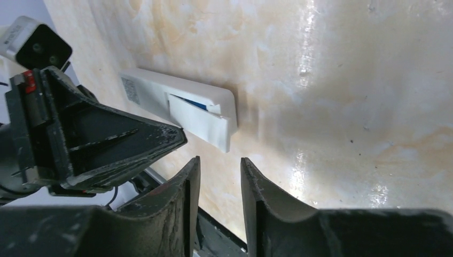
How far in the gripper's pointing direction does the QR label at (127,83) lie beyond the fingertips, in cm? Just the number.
10.6
